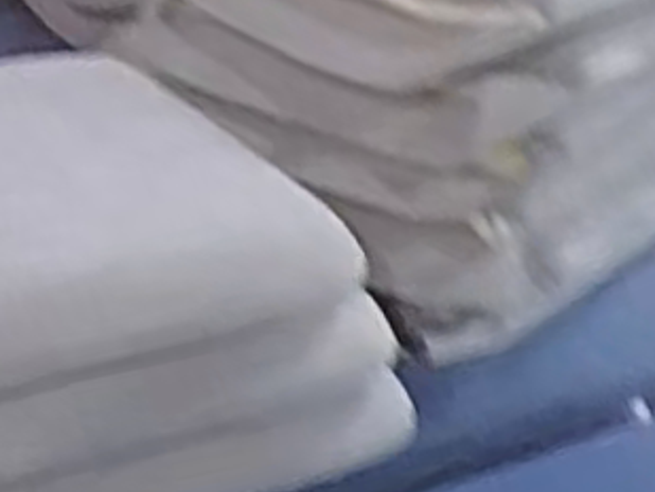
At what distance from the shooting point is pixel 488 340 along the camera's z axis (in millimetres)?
1122

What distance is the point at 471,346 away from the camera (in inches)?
44.28

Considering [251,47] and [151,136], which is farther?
[251,47]

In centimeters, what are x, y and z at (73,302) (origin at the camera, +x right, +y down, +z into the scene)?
(-14.7, 3.2, 79.7)

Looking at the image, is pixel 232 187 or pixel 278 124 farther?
pixel 278 124

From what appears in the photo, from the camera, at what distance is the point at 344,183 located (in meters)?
1.141

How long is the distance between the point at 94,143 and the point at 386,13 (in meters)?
0.248

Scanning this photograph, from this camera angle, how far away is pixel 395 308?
1107mm

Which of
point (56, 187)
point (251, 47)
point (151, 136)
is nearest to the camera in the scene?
point (56, 187)

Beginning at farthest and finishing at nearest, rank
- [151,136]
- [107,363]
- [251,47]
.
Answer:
1. [251,47]
2. [151,136]
3. [107,363]

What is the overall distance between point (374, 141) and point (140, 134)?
0.640 ft

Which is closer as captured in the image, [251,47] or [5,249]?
[5,249]

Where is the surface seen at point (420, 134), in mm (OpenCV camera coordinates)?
(74, -88, 1071)

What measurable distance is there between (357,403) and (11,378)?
227mm

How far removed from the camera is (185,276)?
0.832 metres

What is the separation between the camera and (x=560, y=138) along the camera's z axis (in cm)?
102.5

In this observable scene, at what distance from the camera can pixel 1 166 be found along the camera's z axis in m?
0.949

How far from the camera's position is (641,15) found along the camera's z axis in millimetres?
1046

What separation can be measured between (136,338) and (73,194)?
13.5 centimetres

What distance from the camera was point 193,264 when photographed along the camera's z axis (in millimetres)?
839

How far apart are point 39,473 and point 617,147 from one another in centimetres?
53.4

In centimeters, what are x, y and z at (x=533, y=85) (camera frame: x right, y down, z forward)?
(15.3, -11.9, 100.1)

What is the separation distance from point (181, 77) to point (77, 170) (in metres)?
0.300
